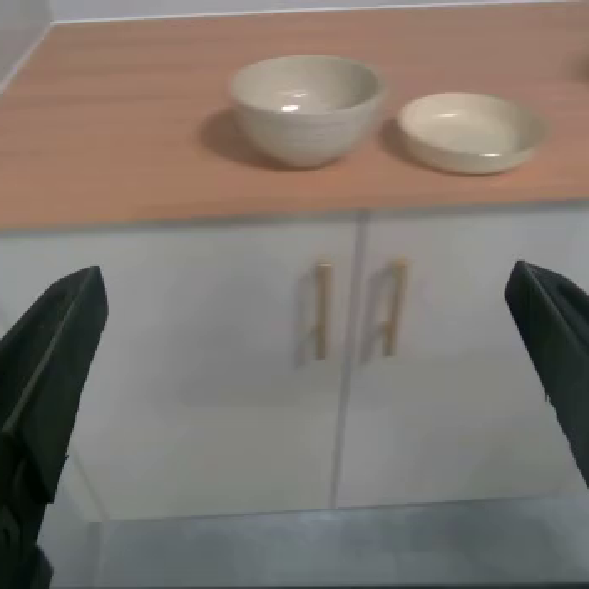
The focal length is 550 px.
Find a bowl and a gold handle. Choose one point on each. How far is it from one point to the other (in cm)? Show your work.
Bowl: pixel (307, 94), depth ~ 55.3 cm
Gold handle: pixel (399, 268), depth ~ 55.6 cm
Difference across the image ~ 19.9 cm
Depth difference = 55.6 - 55.3 = 0.3 cm
Straight-line distance = sqrt(difference across the image**2 + depth difference**2) = sqrt(19.9**2 + 0.3**2) = 19.9 cm
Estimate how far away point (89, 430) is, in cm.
71.8
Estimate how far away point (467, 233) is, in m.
0.536
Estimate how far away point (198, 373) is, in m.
0.653
